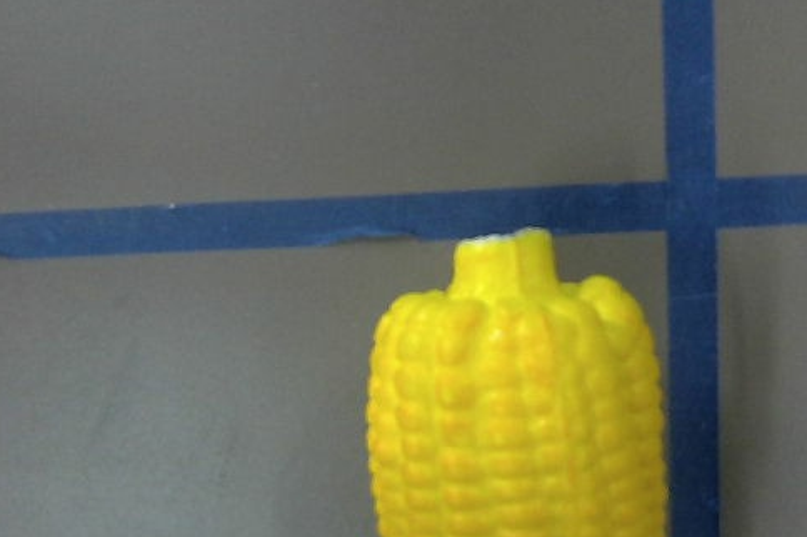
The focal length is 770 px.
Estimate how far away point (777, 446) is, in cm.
16.2
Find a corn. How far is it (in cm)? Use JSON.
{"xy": [516, 411], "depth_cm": 11.5}
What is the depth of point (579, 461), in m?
0.117
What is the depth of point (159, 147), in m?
0.162
